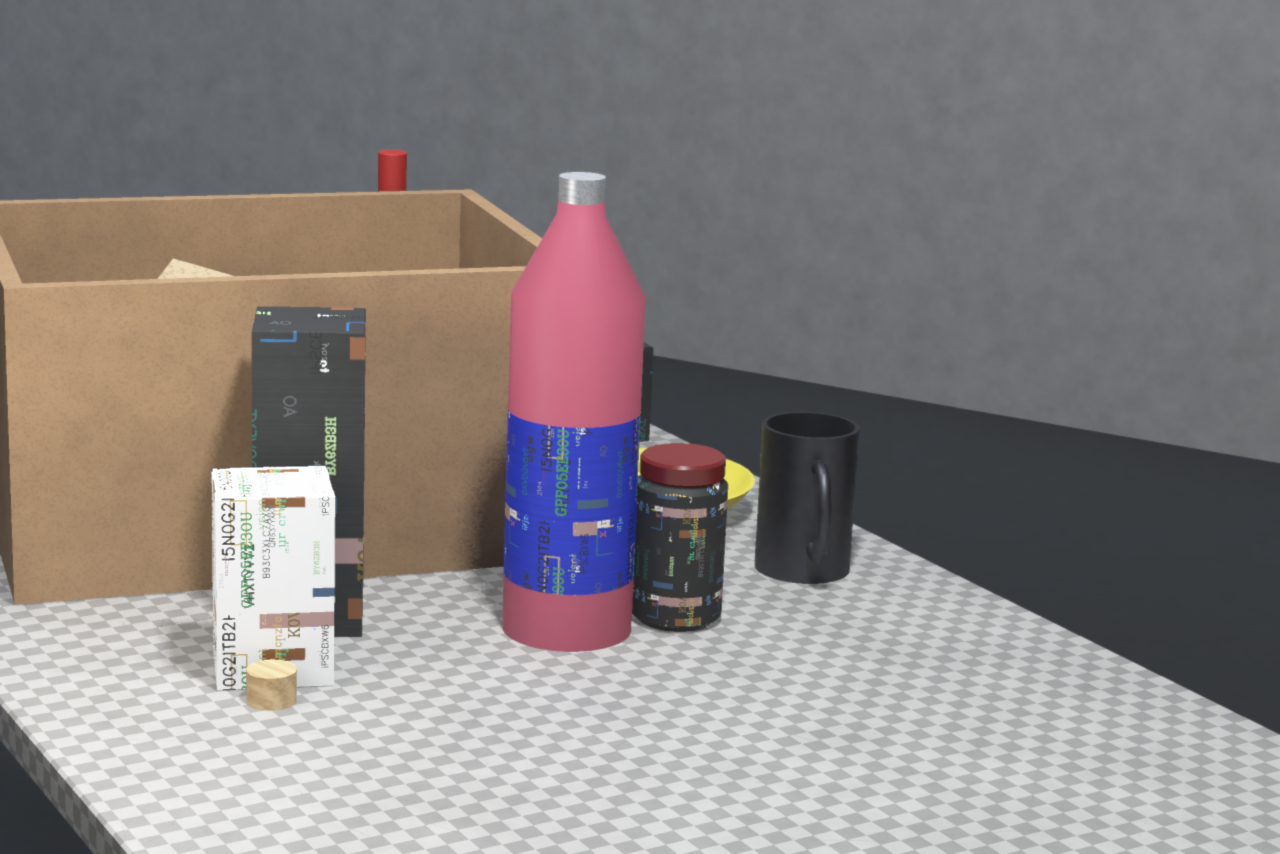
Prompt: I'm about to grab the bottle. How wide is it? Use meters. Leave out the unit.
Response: 0.09

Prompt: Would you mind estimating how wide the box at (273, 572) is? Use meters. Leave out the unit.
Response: 0.07

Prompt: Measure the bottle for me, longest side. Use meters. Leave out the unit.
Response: 0.32

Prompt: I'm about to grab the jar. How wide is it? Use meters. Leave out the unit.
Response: 0.06

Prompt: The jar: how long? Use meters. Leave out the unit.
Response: 0.13

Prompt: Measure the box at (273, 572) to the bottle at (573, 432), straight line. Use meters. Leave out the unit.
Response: 0.21

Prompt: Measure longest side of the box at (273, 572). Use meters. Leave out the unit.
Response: 0.12

